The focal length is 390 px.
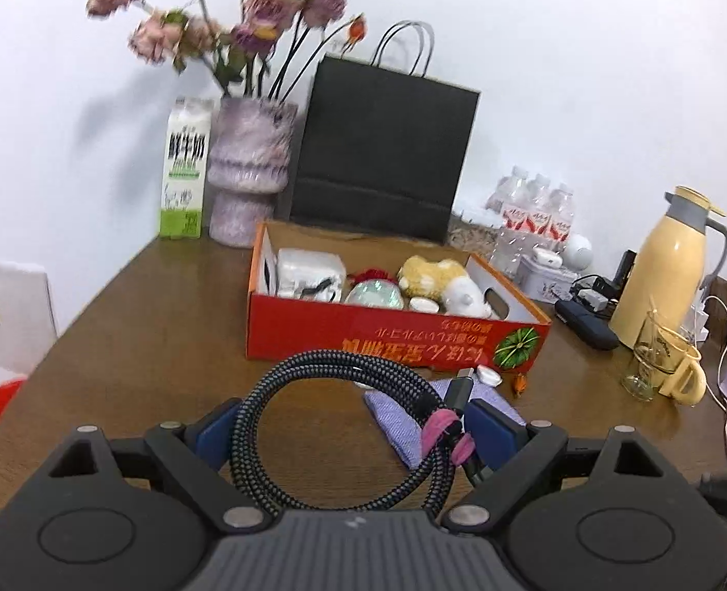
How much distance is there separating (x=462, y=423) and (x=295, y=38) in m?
0.515

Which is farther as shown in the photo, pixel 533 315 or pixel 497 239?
pixel 497 239

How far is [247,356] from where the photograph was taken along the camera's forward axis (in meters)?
0.344

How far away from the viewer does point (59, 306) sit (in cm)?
70.6

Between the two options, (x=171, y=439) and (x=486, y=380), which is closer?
(x=171, y=439)

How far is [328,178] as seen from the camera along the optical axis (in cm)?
56.8

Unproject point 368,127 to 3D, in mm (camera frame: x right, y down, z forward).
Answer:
(9, -253, 541)

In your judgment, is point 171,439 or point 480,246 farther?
point 480,246

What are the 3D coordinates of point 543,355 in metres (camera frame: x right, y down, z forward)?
(0.244, 0.079, 0.479)

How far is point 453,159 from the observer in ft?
1.865

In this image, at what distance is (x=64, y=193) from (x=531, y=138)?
0.960 metres

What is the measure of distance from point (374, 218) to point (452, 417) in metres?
0.500

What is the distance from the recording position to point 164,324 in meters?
0.365

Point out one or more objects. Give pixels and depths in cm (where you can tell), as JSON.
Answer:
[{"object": "red cardboard box", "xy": [397, 339], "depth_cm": 36.1}, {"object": "milk carton", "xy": [183, 171], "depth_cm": 54.3}, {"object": "yellow mug", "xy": [683, 377], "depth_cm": 41.6}, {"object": "glass", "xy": [650, 357]}, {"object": "yellow thermos", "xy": [665, 274], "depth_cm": 50.6}, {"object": "wooden table", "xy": [154, 336], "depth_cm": 34.1}]

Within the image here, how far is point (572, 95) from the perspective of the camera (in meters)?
0.630

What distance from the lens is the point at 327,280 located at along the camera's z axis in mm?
448

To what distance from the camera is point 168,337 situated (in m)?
0.346

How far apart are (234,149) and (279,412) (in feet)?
1.312
